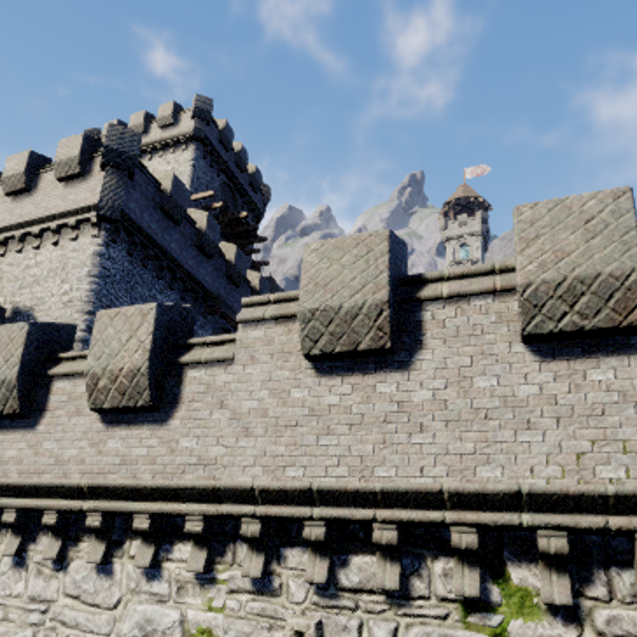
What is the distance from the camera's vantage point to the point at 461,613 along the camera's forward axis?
6.85m

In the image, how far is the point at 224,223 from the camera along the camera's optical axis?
41.3 m

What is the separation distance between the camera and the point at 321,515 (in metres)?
7.55

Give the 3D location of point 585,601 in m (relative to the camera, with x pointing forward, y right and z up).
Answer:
(6.52, 3.14, -3.36)

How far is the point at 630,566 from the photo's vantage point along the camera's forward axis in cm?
655

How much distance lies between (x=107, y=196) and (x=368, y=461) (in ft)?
59.0

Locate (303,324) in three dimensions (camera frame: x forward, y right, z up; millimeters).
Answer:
(8389, -249, -126)

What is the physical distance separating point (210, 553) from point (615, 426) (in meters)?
5.89

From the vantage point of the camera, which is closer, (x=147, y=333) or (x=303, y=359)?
(x=303, y=359)

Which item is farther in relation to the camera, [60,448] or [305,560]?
[60,448]

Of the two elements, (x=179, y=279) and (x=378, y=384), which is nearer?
(x=378, y=384)

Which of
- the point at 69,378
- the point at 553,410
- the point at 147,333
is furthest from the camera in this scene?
the point at 69,378

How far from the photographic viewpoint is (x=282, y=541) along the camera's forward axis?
799 centimetres

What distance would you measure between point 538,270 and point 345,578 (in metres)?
4.81

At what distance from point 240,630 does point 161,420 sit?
11.6ft

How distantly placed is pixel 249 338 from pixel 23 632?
6.51 metres

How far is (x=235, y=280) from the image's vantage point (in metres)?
30.2

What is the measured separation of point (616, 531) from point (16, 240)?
24.0 m

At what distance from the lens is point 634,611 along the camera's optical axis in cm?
634

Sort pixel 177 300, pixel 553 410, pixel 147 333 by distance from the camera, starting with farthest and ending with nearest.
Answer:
pixel 177 300, pixel 147 333, pixel 553 410

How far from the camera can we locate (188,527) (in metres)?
8.22

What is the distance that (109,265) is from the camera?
71.0 feet

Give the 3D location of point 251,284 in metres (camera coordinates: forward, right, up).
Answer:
(32.69, -4.00, 1.83)
